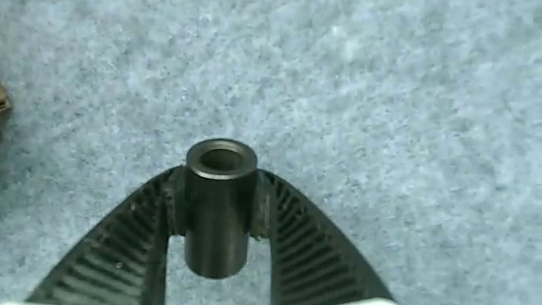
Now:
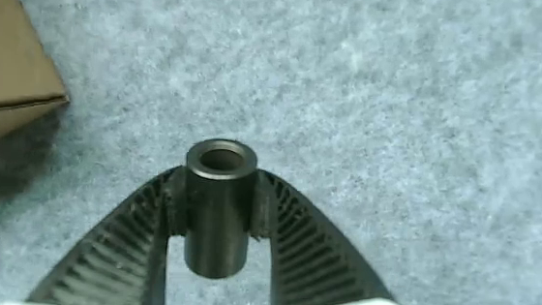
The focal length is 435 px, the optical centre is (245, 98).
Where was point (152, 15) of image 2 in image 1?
[103, 4]
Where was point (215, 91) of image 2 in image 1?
[184, 90]
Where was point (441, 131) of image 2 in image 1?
[452, 124]
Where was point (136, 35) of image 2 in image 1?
[86, 28]
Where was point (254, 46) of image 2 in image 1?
[227, 35]
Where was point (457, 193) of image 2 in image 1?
[470, 193]
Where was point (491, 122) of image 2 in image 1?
[510, 111]
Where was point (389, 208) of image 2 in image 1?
[392, 214]
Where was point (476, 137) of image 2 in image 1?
[493, 128]
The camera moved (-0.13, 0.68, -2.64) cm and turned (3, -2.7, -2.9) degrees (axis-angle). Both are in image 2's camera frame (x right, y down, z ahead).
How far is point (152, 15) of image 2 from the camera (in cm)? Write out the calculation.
In image 1: (103, 4)
Lens distortion: small
Corrected for the turn = (103, 4) rotated by (-3, 2.7, 2.9) degrees = (131, 22)
Parallax in x = 131 - 152 = -21 px
Pixels from centre = 131 - 245 = -114 px
Depth = (focal length × move right - pixels from centre × move ahead) / parallax = (435 × (-0.13) - (-114) × (-2.64)) / (-21) = (-56.55 - 300.96) / (-21) = -357.51 / (-21) = 17.0 cm
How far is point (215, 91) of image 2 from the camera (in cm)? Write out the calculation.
In image 1: (184, 90)
Lens distortion: small
Corrected for the turn = (184, 90) rotated by (-3, 2.7, 2.9) degrees = (205, 110)
Parallax in y = 110 - 91 = 19 px
Pixels from centre = 110 - 98 = 12 px
Depth = (focal length × move down - pixels from centre × move ahead) / parallax = (435 × 0.68 - 12 × (-2.64)) / 19 = (295.8 - (-31.68)) / 19 = 327.48 / 19 = 17.2 cm
